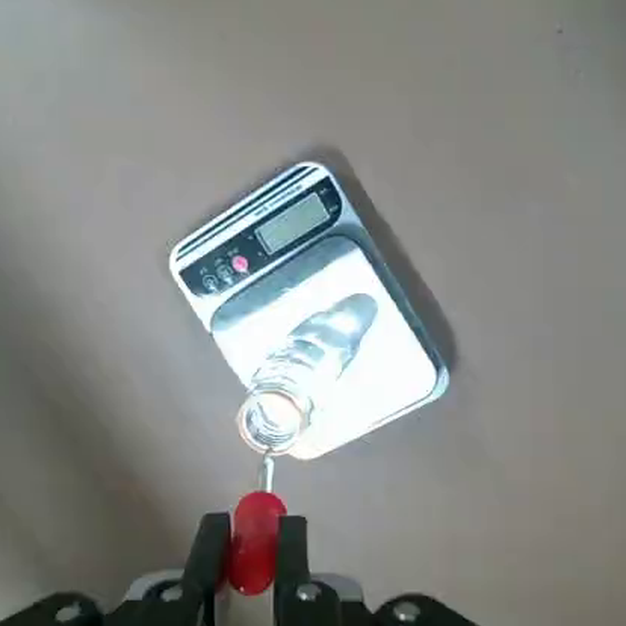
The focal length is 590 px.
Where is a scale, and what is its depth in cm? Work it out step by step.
Pixel: (275, 260)
Edge pixels: (229, 362), (387, 268)
Size in the image = sqrt((387 - 229)^2 + (362 - 268)^2) = 184 px
True size: about 14.0 cm
Distance = focal length * true size / size in the image = 590 * 14.0 / 184 = 44.9 cm
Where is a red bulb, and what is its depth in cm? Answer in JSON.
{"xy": [259, 510], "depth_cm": 16.2}
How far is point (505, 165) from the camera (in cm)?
40.9
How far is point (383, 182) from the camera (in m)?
0.43
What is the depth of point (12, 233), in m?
0.50
